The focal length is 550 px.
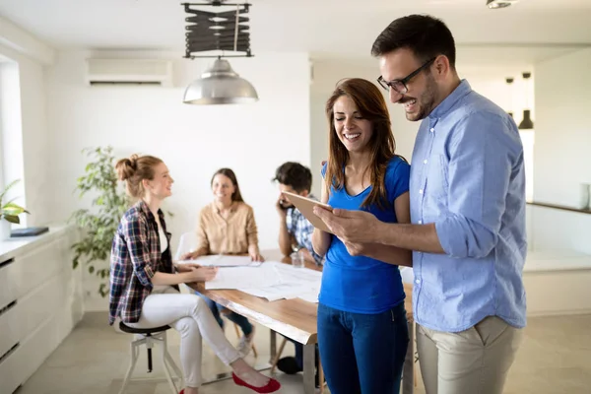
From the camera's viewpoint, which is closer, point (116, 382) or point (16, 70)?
point (116, 382)

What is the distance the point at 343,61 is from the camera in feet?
19.5

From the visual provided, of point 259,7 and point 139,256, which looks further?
point 259,7

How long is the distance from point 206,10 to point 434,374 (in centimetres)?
291

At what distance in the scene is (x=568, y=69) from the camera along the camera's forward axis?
204 inches

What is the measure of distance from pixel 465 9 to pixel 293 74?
199 cm

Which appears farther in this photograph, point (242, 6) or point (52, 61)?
point (52, 61)

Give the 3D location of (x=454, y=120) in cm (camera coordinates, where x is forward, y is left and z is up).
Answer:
(133, -39, 19)

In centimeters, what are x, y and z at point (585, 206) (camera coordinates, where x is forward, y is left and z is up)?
(500, -265, -9)

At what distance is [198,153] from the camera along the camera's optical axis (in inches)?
209

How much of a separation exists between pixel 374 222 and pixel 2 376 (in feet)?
9.27

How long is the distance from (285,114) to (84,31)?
197cm

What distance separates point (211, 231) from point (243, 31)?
4.40ft

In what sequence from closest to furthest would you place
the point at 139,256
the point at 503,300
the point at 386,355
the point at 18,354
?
the point at 503,300 < the point at 386,355 < the point at 139,256 < the point at 18,354

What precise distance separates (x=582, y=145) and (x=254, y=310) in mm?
4024

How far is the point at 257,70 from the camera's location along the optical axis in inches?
210

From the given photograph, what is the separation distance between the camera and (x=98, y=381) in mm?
3604

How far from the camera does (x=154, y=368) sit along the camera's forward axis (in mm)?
3791

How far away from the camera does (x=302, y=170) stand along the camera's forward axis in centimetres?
350

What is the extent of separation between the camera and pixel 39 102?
195 inches

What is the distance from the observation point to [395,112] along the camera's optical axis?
6457 mm

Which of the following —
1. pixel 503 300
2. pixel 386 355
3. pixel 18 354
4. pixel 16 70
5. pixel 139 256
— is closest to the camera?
pixel 503 300

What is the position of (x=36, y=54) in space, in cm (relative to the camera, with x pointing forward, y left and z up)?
(457, 216, 119)
